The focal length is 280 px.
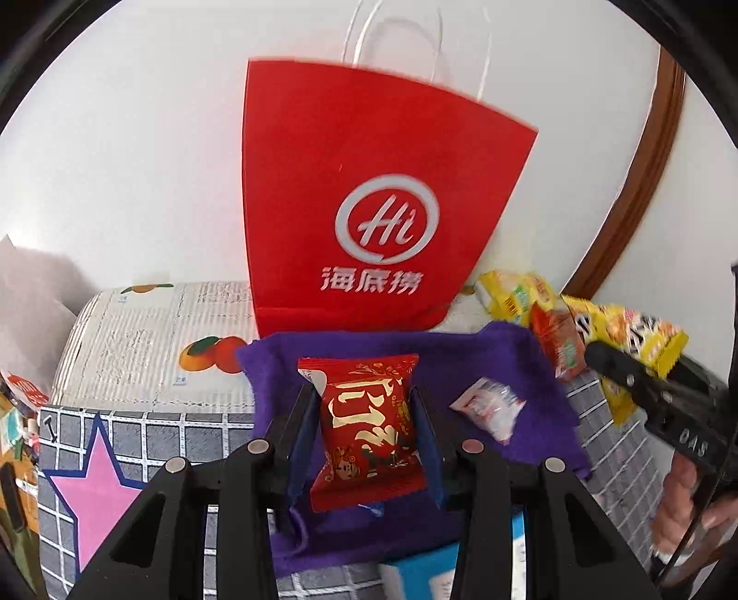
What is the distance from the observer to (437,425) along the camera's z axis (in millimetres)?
87

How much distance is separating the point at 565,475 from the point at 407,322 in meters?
0.268

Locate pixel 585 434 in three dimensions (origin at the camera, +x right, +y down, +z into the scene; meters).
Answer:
(0.310, 0.159, 0.282)

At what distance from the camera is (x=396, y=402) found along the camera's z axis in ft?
0.349

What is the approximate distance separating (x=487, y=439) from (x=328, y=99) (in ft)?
1.078

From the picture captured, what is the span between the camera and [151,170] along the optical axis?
0.211m

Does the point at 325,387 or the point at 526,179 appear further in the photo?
the point at 526,179

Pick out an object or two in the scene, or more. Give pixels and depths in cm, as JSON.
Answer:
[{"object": "red paper bag", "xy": [369, 194], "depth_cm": 19.2}, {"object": "purple cloth", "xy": [531, 369], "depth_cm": 31.5}, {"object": "red packet", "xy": [367, 427], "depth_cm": 10.0}]

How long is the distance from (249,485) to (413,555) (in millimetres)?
167

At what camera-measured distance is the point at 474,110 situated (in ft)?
0.487

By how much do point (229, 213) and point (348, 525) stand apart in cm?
33.8

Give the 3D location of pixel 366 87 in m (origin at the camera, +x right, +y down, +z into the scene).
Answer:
(0.002, -0.143, 0.130)

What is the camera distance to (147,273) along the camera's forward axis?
0.302 m

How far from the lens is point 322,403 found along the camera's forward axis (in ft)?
0.347

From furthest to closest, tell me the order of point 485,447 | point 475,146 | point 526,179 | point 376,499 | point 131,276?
point 526,179, point 131,276, point 475,146, point 376,499, point 485,447

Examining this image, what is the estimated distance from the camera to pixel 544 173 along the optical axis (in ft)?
1.082

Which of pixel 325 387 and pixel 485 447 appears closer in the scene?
pixel 485 447

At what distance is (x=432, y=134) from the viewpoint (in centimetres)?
16.1
